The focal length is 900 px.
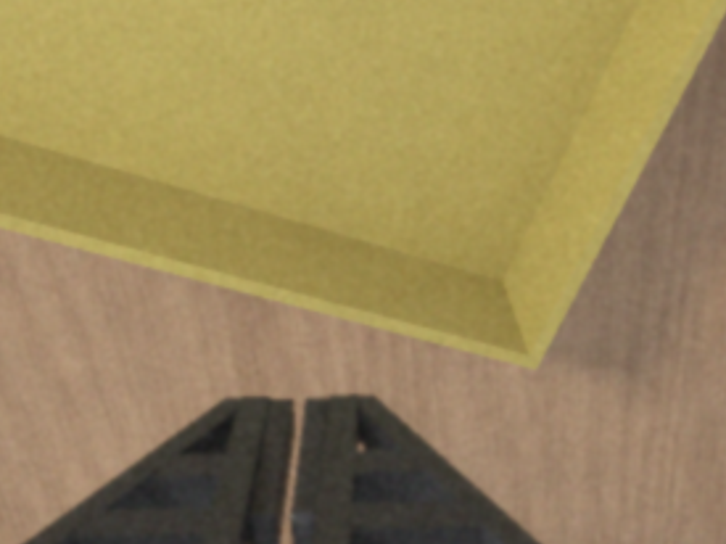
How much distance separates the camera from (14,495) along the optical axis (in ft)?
0.974

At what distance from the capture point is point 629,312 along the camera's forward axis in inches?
10.78

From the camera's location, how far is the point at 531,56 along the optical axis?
0.228 m

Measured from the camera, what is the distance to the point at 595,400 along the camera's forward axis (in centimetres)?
29.0

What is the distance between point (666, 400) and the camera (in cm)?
29.2

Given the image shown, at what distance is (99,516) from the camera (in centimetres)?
7.9

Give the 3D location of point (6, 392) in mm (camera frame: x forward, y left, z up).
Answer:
(277, 105, -35)

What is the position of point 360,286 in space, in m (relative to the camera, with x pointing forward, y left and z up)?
(0.231, 0.000, -0.004)

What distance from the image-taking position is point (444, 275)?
252mm

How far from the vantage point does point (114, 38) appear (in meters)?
0.221

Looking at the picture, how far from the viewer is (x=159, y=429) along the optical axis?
287 mm

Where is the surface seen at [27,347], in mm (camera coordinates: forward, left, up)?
(269, 96, -21)
